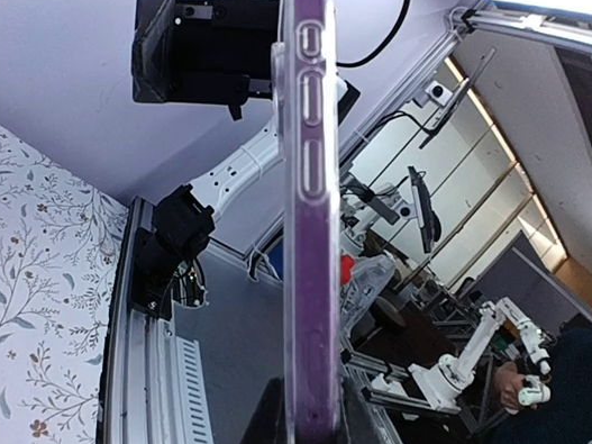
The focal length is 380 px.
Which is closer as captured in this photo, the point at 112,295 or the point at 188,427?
the point at 188,427

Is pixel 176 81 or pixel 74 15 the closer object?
pixel 176 81

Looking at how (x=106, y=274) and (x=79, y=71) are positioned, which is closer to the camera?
(x=106, y=274)

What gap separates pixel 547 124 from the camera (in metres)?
3.380

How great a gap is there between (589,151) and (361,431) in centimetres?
423.8

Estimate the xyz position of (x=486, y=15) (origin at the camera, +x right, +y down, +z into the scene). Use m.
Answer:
(0.374, -0.402, 0.610)

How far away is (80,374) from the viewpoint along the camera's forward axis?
1.135ft

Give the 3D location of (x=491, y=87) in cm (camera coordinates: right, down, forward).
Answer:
(222.6, -151.7, 378.7)

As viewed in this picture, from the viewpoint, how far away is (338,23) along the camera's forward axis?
668mm

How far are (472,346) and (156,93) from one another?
0.949 metres

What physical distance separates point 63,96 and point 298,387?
70.3 centimetres

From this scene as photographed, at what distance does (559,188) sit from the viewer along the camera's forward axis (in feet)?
13.663

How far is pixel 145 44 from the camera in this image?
142 millimetres

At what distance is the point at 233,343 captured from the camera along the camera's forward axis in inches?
23.48

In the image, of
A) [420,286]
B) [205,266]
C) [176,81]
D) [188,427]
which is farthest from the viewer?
[420,286]

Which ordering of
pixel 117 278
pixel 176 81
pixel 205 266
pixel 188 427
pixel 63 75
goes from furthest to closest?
1. pixel 205 266
2. pixel 63 75
3. pixel 117 278
4. pixel 188 427
5. pixel 176 81

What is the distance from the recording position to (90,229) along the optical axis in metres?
0.546

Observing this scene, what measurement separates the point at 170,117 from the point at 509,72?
379.3 cm

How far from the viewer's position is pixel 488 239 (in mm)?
5246

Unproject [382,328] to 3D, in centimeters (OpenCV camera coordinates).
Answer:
(55.8, 70.0, 239.6)

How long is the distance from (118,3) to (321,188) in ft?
2.153

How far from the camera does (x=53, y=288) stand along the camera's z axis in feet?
1.331

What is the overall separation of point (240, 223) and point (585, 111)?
3444 mm
